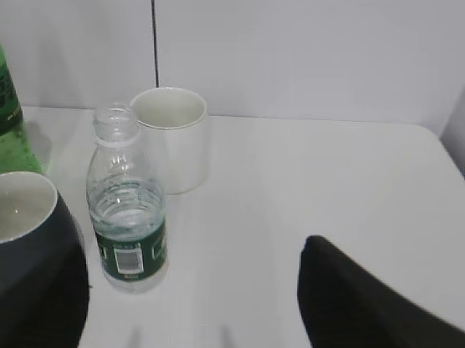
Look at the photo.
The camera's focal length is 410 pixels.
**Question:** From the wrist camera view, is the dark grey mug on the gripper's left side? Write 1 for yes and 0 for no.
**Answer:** 1

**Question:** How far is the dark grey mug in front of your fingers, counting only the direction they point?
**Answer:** about 21.2 centimetres

